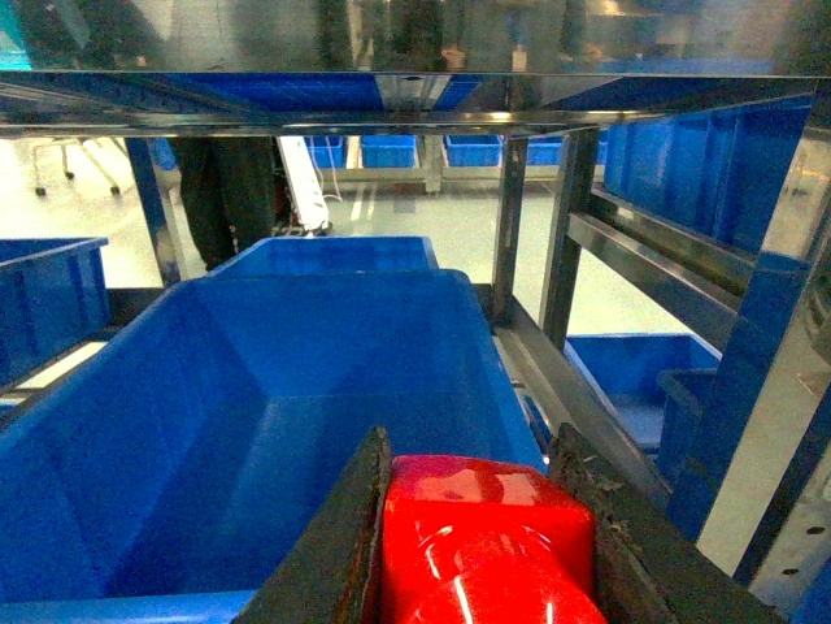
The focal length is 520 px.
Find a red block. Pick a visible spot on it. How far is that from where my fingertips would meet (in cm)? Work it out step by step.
Where the fingertips would meet: at (469, 442), depth ≈ 10.1 cm
Red block: at (483, 546), depth ≈ 7.0 cm
Forward = object depth - fingertip depth = 7.0 - 10.1 = -3.1 cm
Right of the fingertips ≈ -0.1 cm
Down from the fingertips ≈ 0.7 cm
Straight-line distance = √(forward² + right² + down²) = √((-3.1)² + (-0.1)² + 0.7²) = 3.2 cm
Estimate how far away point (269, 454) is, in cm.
56.6
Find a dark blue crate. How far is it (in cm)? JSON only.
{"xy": [234, 429], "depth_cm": 60.3}
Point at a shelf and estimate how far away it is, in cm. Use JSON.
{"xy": [571, 234], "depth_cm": 94.5}
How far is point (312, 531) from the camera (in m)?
0.070
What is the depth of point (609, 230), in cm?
81.5
